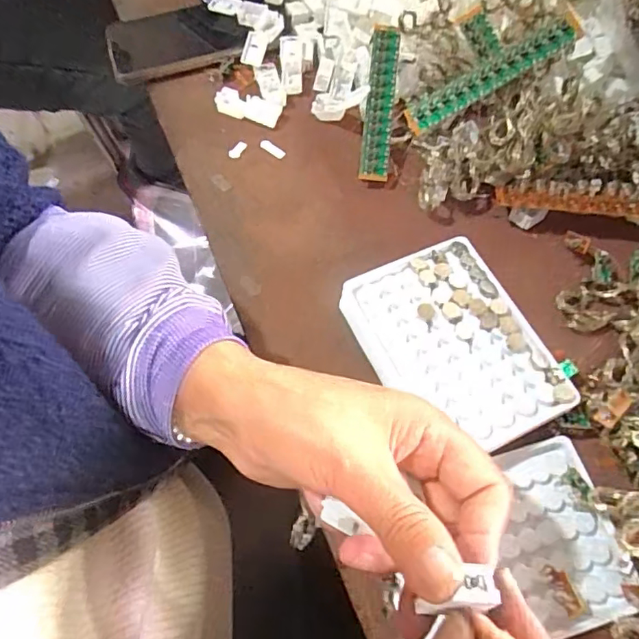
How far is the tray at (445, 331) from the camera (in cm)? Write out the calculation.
Endpoints: (387, 263), (517, 440)
Real size: about 14.1 cm
Size in pixels = sqrt((517 - 387)^2 + (440 - 263)^2) = 220 px
Focal length: about 530 px
Depth = focal length * real size / size in pixels = 530 * 14.1 / 220 = 34.0 cm
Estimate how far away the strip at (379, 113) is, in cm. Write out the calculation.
Endpoints: (386, 25), (373, 182)
Real size: about 12.4 cm
Size in pixels = sqrt((386 - 373)^2 + (182 - 25)^2) = 158 px
Depth = focal length * real size / size in pixels = 530 * 12.4 / 158 = 41.6 cm
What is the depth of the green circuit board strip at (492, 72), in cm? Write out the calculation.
Endpoints: (403, 115), (573, 14)
Real size: about 14.1 cm
Size in pixels = sqrt((573 - 403)^2 + (115 - 14)^2) = 198 px
Depth = focal length * real size / size in pixels = 530 * 14.1 / 198 = 37.7 cm
